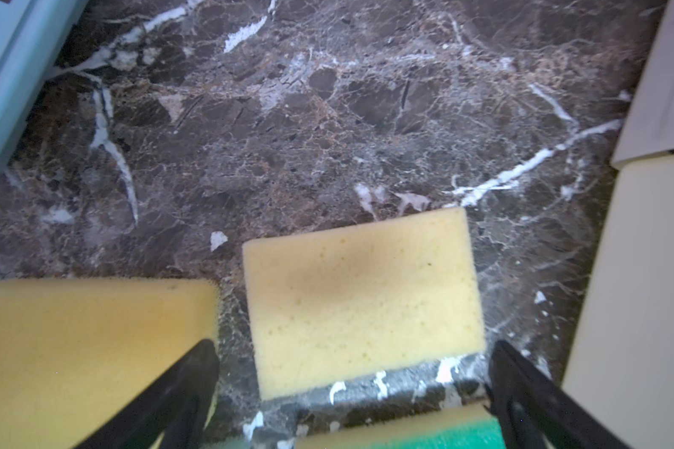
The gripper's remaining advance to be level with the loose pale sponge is 4.3 cm.
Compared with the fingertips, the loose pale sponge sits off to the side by 0.6 cm to the right.
